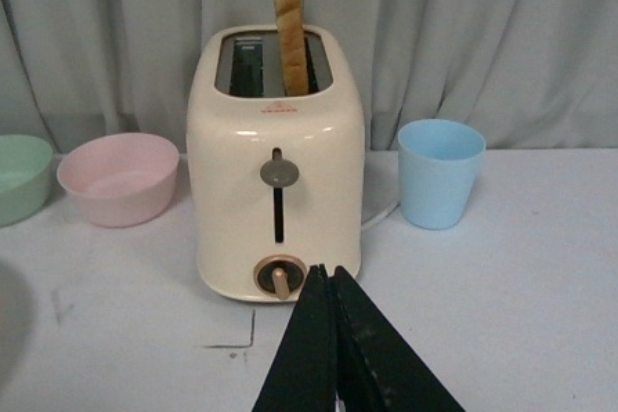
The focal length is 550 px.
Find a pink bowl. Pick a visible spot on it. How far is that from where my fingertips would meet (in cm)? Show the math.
Where the fingertips would meet: pixel (303, 277), depth ≈ 10.0 cm
Pink bowl: pixel (119, 177), depth ≈ 58.9 cm
Ahead = object depth − fingertip depth = 58.9 − 10.0 = 48.9 cm
Right of the fingertips ≈ -15.9 cm
Down from the fingertips ≈ 0.4 cm
Straight-line distance = √(ahead² + right² + down²) = √(48.9² + (-15.9)² + 0.4²) = 51.4 cm
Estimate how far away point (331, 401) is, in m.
0.07
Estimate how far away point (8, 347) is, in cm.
40.6
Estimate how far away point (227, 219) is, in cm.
38.4
